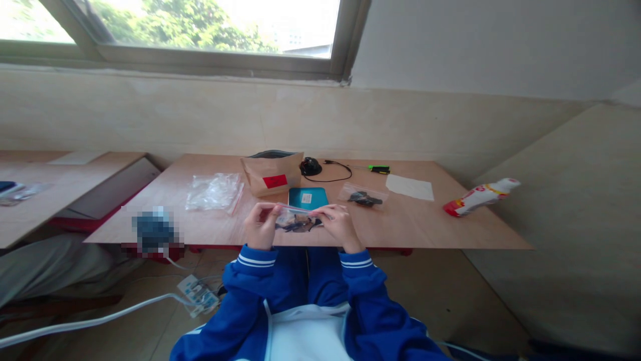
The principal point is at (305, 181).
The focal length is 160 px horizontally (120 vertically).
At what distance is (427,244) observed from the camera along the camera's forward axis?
45.5 centimetres

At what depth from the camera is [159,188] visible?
579 mm

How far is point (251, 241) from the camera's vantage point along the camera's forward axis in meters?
0.280

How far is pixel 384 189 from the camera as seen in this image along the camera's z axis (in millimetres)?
614

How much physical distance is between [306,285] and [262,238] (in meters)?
0.343

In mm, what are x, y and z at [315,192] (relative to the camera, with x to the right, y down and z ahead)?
(34, 52, 563)

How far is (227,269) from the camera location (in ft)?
0.855

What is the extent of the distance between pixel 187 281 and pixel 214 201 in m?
0.719

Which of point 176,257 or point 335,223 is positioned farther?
point 176,257

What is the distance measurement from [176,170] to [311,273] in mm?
718

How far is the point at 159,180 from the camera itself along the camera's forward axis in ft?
1.988

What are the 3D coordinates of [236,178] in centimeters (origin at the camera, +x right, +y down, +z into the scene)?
(-27.1, -1.8, 62.3)

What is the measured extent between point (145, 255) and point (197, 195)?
24.3 cm

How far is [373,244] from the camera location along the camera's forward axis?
44.9cm

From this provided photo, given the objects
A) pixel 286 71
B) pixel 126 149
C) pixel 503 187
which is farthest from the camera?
pixel 126 149

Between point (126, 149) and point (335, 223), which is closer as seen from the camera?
point (335, 223)

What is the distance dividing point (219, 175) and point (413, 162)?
0.866 m

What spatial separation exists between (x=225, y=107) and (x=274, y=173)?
0.396 m

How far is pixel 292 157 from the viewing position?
44.3 cm

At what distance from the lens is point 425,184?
26.09 inches

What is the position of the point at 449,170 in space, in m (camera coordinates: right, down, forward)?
(0.734, -0.079, 0.820)

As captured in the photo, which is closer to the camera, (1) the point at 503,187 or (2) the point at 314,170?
(1) the point at 503,187

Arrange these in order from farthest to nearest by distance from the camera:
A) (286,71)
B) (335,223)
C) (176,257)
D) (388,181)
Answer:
1. (176,257)
2. (388,181)
3. (286,71)
4. (335,223)
